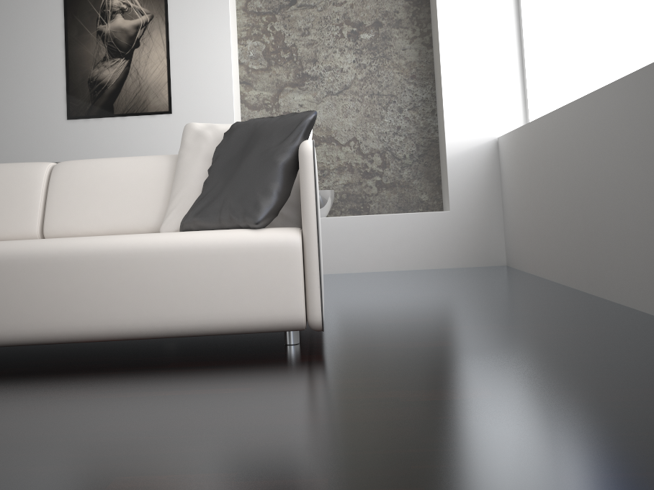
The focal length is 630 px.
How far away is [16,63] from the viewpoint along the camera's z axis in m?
4.37

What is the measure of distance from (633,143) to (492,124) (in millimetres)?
2043

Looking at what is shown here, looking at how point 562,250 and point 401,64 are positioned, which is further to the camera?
point 401,64

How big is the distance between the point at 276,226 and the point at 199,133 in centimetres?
55

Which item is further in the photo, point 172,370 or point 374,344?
point 374,344

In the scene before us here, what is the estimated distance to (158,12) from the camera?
14.2 ft

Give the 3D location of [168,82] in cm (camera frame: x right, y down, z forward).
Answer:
(-111, -114, 434)

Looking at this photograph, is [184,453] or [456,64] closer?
[184,453]

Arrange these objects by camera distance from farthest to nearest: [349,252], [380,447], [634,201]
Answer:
[349,252] > [634,201] > [380,447]

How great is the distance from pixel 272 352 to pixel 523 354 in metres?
0.74

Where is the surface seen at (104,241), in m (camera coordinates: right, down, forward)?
(-0.70, -0.01, 1.99)

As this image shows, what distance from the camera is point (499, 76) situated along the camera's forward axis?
14.0 ft

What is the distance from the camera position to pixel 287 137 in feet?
7.00

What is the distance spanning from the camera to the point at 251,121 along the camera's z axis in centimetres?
239

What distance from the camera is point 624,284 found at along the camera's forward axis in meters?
2.50

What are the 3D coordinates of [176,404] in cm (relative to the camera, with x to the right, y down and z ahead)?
(-35, 36, 151)

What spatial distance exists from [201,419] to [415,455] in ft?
1.61

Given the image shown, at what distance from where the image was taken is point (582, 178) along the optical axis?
2828 mm

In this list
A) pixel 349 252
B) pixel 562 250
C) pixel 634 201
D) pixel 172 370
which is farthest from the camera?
pixel 349 252

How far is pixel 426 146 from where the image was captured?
459 cm

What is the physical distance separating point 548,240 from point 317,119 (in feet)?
6.42

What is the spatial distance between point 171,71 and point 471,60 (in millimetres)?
2088

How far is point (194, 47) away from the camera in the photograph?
4.32 meters
